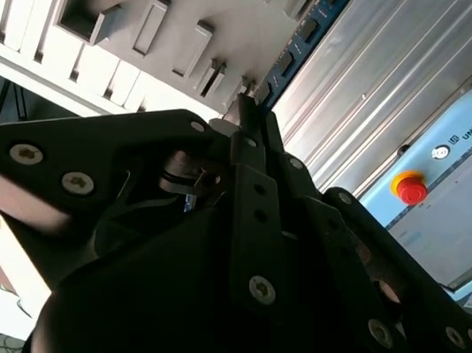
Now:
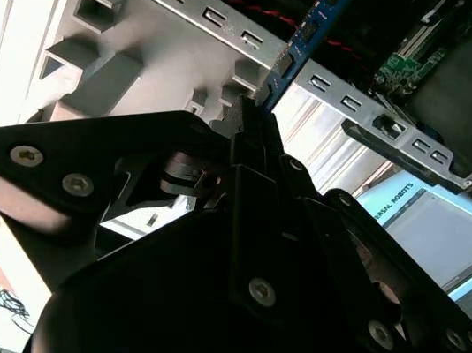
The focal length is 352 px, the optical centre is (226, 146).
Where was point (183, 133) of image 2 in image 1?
on the gripper
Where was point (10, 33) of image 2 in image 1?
out of view
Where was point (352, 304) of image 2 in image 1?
on the gripper
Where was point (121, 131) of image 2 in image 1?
on the gripper
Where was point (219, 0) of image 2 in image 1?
out of view
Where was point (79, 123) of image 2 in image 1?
on the gripper
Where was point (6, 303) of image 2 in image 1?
hidden
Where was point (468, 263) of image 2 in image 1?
out of view
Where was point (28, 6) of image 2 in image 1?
out of view
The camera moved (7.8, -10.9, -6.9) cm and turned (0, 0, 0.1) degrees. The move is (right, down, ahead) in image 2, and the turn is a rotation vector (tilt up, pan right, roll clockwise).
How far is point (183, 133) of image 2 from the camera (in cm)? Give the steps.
In image 1: it moves with the camera, so can't triangulate
Depth ≈ 11.1 cm
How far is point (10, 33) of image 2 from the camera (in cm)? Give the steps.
In image 1: out of view, so can't triangulate
Depth ≈ 35.2 cm
